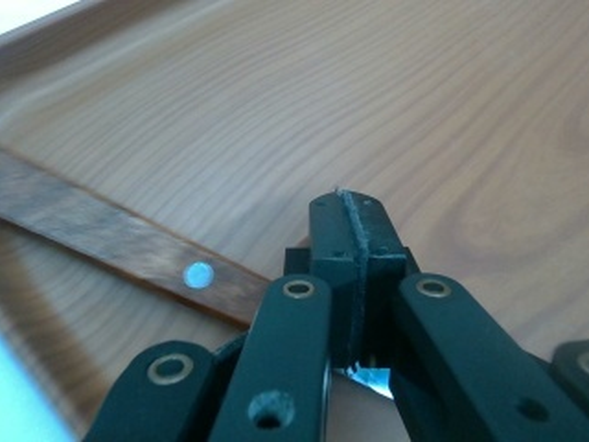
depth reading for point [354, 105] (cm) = 13.0
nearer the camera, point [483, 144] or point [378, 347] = point [378, 347]
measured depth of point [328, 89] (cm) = 13.0
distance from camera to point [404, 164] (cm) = 12.8
